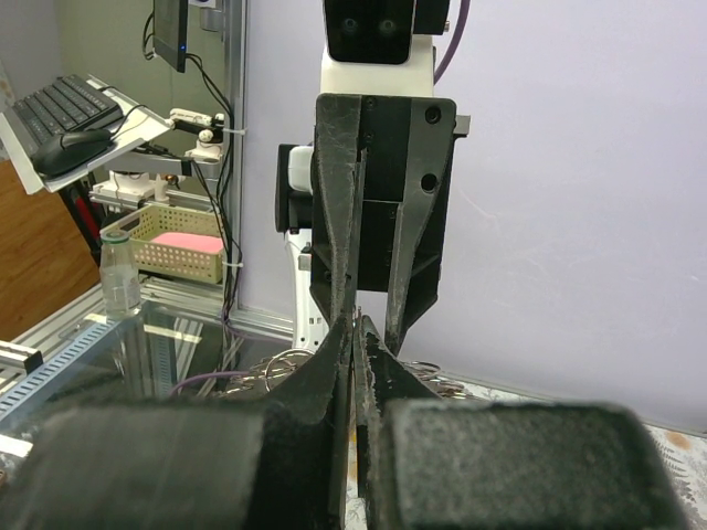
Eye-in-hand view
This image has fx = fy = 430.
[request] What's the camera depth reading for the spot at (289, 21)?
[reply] around 669 mm
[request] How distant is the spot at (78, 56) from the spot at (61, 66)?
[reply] around 103 mm
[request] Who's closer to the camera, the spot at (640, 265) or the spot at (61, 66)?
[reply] the spot at (640, 265)
